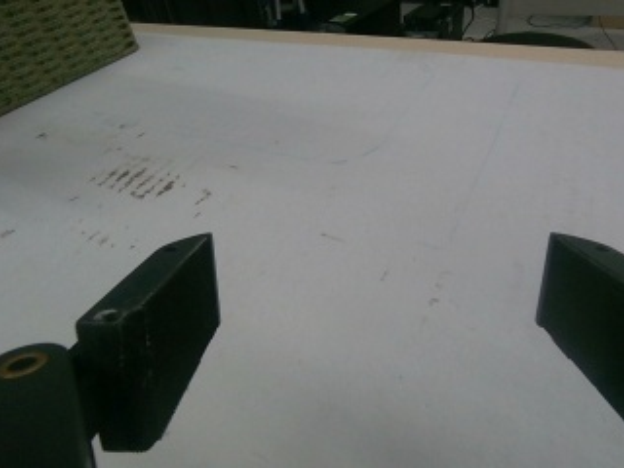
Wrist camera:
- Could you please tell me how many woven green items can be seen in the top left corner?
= There is one woven green item in the top left corner.
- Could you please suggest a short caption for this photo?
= Open gripper over a scuffed tabletop
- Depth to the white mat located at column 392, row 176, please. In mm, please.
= 268
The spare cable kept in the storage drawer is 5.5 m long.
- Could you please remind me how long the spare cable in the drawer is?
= 5.5 m
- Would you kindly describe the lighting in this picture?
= Rather dim indoor lighting
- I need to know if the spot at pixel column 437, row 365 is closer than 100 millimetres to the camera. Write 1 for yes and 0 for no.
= 0
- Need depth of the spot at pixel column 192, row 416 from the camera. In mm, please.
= 172
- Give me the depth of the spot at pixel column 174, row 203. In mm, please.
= 282
